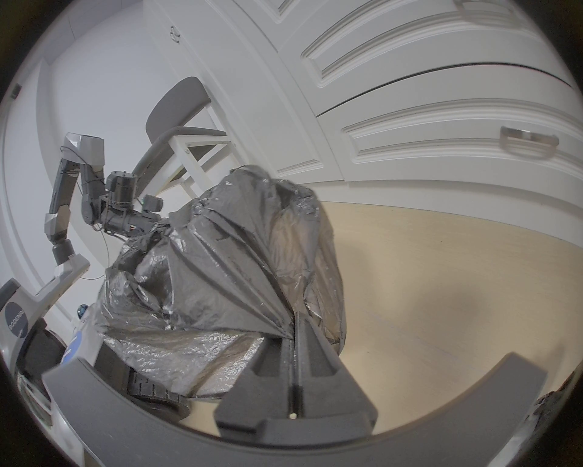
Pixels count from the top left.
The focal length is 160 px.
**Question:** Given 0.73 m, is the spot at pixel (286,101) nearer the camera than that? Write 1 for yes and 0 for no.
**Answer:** 1

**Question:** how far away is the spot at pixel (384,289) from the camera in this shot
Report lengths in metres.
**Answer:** About 0.221 m.

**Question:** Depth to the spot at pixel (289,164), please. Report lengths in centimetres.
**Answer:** 54.5 cm.

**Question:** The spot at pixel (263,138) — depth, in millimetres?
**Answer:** Its depth is about 538 mm.

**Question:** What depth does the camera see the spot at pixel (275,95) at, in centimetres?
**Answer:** Its depth is about 34.0 cm.

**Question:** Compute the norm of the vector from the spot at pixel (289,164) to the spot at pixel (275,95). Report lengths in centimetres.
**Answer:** Around 24.3 cm, point to point.

